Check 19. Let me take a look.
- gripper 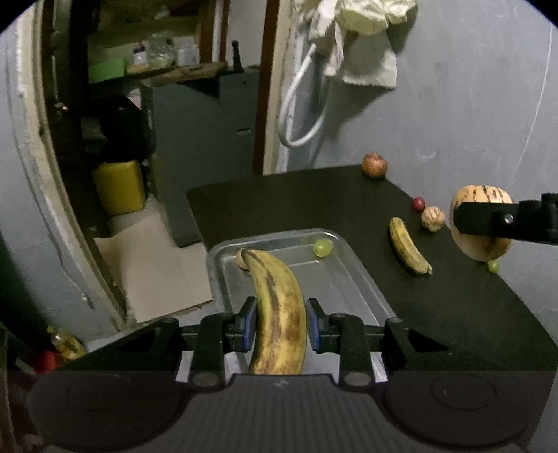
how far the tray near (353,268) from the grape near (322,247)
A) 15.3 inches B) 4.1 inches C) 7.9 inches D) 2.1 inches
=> D)
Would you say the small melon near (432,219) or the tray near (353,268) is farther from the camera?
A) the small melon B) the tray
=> A)
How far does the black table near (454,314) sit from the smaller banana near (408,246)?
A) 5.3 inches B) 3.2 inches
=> A)
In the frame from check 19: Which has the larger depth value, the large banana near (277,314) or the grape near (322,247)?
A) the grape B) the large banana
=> A)
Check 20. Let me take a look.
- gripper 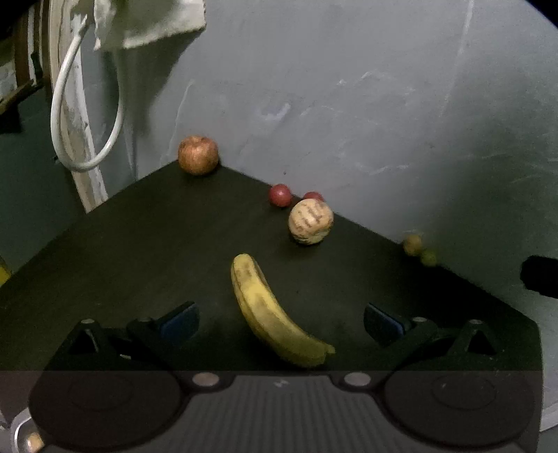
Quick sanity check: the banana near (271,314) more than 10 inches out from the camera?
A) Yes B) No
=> B)
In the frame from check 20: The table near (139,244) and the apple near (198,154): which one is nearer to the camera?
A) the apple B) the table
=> B)
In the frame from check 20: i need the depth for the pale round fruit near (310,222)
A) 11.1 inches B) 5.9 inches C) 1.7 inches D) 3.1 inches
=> A)
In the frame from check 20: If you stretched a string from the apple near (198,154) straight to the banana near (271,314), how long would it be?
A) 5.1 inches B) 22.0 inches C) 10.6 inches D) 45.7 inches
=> C)
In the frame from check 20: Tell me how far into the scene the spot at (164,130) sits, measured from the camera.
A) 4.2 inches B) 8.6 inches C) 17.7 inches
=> C)
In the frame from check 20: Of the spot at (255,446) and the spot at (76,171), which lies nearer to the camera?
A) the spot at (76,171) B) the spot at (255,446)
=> B)
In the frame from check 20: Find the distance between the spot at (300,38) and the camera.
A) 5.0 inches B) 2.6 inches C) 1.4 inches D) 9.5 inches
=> D)
